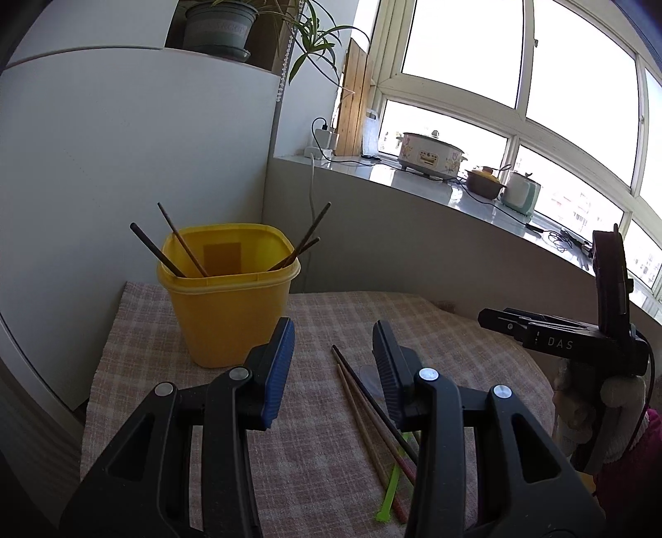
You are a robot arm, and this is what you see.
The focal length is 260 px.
> Of the two, the yellow tub and point (533, 256), which one is farther back? Write NOT_FOUND for anything that's not in the picture.
point (533, 256)
> Give me the range from the camera to point (247, 158). Report lengths in inches.
~19.5 inches
> Give a pixel on the pink checked cloth, and its distance along the optical axis in inches. Write NOT_FOUND for anything that's not in the picture.
(314, 467), 7.5 inches
